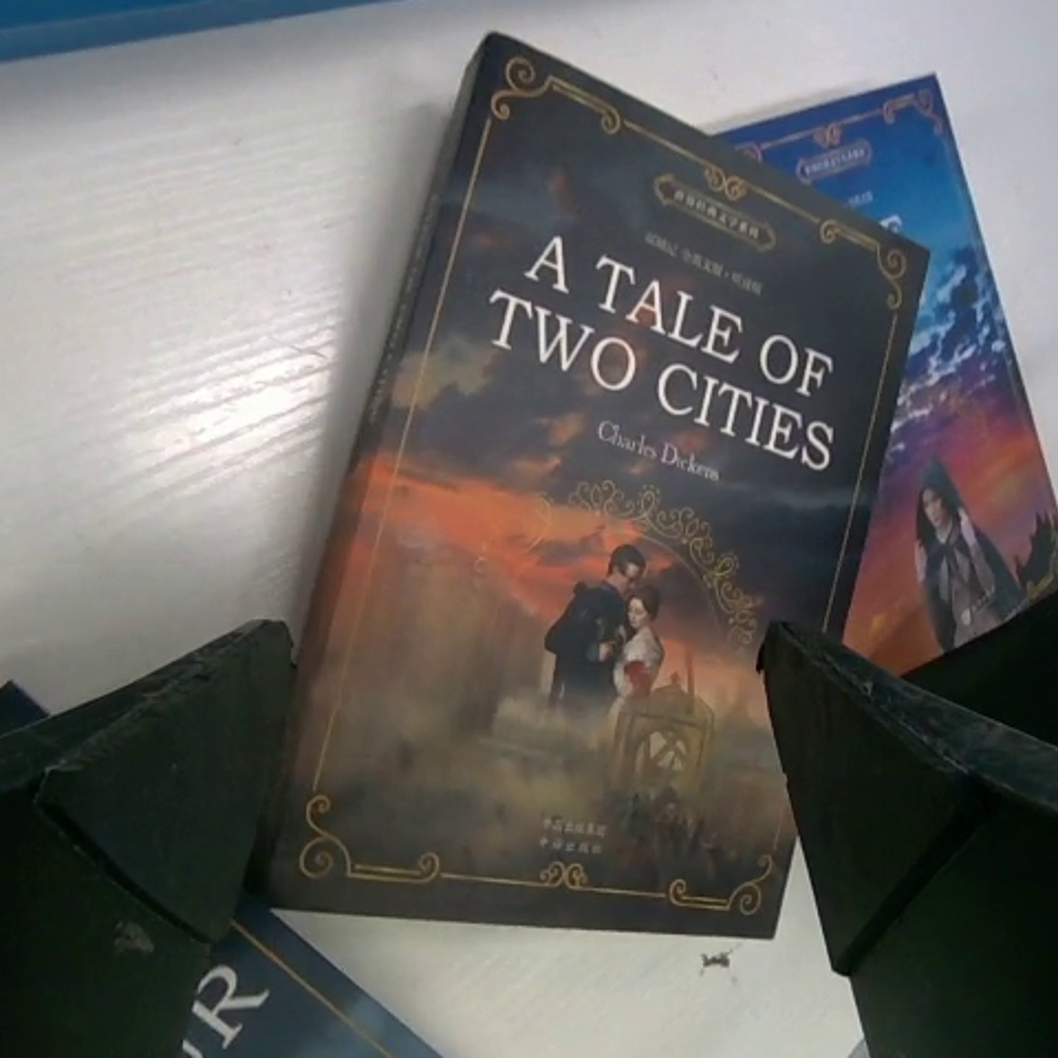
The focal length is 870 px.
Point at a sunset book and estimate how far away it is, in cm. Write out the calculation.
Position in the image: (624, 435)
Edge pixels: (507, 921), (689, 126)
Apparent span = √((689 - 507)² + (921 - 126)²) = 816 px
True span ≈ 20.3 cm
Depth = focal length · true span / apparent span = 870 · 20.3 / 816 = 21.6 cm
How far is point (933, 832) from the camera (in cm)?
8.5
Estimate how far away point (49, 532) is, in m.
0.17
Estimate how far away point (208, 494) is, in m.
0.19
